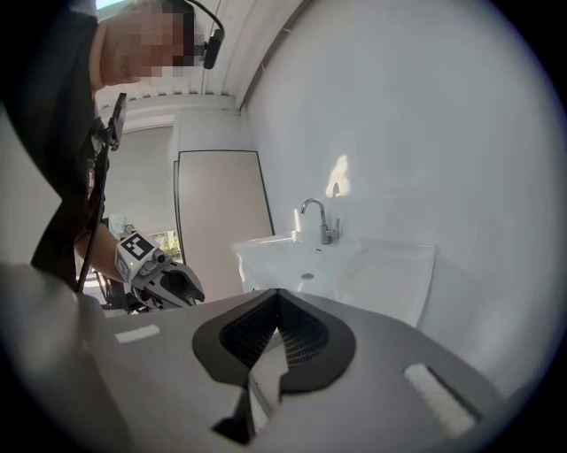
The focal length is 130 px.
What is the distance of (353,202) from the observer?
619mm

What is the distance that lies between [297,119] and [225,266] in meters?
1.407

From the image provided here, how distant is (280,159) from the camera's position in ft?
3.741

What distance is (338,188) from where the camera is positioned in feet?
2.248

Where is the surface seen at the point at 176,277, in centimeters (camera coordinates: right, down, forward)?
(-23.1, 12.1, 24.1)

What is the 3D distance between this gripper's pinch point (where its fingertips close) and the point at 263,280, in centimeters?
36.9

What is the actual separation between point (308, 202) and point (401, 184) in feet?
1.420

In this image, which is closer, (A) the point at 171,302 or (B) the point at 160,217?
(A) the point at 171,302

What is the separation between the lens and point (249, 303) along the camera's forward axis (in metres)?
0.081

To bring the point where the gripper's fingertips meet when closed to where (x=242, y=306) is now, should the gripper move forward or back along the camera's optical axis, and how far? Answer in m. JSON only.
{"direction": "back", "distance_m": 0.030}

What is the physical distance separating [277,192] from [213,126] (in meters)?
1.543

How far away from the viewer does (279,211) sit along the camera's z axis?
4.282 feet

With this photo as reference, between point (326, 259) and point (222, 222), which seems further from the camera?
point (222, 222)

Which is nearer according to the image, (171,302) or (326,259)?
(171,302)

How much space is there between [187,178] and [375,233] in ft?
5.237

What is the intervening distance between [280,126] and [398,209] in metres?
1.116

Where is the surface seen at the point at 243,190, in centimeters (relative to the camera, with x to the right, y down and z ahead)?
(-41.0, -35.5, 140.6)

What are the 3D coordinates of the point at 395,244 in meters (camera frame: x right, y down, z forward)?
(0.484, 0.091, 0.460)

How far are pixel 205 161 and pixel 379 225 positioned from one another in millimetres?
1617

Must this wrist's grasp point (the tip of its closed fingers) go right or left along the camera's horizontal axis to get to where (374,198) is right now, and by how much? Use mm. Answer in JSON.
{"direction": "right", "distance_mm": 426}

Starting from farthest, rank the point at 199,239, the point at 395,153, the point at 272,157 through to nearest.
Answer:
the point at 272,157 → the point at 199,239 → the point at 395,153

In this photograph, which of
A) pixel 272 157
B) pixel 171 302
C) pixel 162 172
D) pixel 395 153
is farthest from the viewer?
pixel 162 172

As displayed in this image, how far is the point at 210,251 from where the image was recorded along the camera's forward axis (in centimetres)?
116.1

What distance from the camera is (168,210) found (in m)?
1.562

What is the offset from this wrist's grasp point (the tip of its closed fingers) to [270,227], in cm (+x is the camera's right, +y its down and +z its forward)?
(-10.5, -0.2, 135.7)

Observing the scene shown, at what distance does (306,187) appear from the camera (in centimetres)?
91.7

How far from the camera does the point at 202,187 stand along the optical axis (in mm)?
1221
